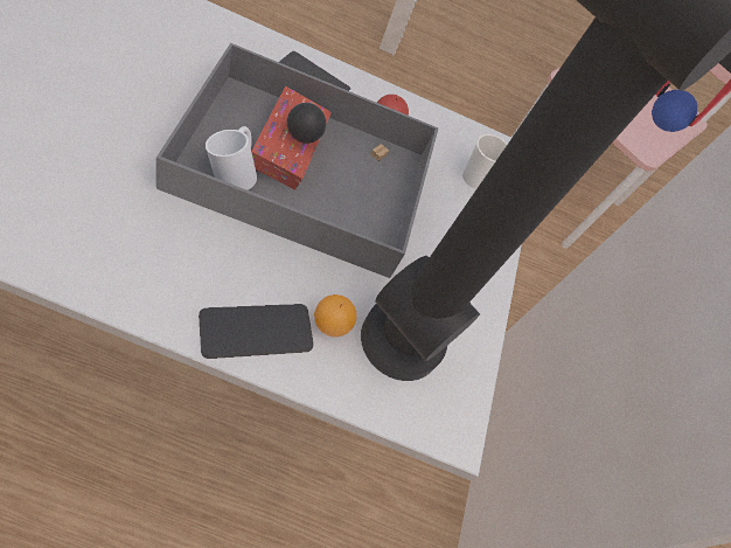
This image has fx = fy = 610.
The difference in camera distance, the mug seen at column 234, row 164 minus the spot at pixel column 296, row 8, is -59.6in.
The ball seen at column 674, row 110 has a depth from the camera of 37.7in.
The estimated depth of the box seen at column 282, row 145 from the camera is 40.0in.
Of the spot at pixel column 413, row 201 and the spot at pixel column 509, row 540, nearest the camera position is the spot at pixel column 413, row 201.
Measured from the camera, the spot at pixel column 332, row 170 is 42.6in away.
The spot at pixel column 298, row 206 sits 40.1in from the camera.
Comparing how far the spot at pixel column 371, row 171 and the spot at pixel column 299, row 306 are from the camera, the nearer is the spot at pixel column 299, row 306.
